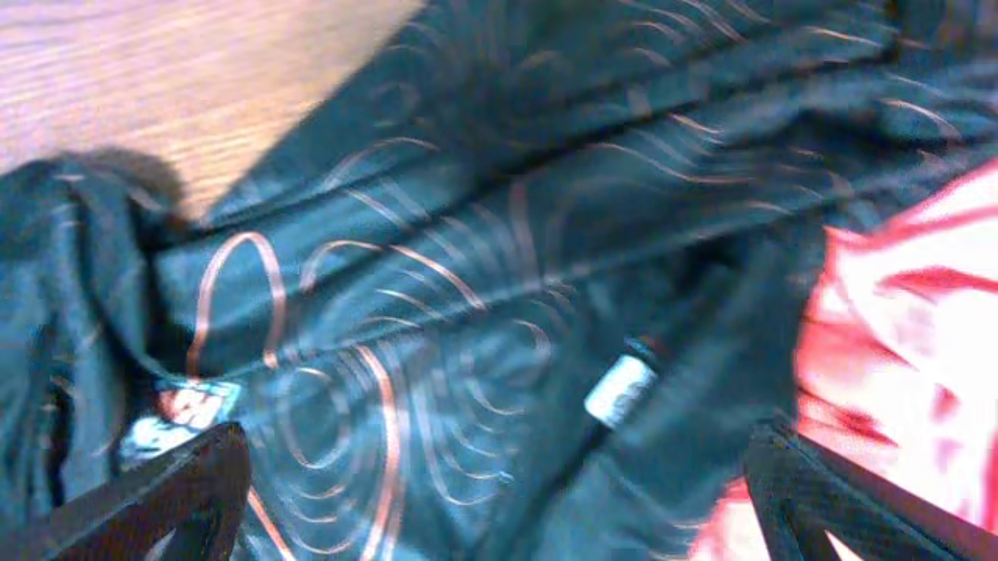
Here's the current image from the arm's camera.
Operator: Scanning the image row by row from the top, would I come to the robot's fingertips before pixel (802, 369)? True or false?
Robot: false
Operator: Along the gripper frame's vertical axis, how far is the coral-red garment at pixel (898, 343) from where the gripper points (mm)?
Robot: 66 down
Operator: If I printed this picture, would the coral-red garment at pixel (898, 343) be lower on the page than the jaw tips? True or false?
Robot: false
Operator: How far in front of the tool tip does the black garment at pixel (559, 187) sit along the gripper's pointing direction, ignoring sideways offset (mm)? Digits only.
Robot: 194
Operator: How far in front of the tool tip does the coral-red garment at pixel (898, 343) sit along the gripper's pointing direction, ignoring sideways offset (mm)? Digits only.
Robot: 149
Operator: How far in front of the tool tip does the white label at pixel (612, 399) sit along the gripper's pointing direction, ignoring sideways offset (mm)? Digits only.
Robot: 140
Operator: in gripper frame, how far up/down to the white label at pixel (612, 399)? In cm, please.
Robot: 9.4 down
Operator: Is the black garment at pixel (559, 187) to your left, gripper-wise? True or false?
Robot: false
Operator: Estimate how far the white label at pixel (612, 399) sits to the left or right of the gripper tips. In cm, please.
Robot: 6.0 to the right
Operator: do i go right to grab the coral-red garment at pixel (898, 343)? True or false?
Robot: true
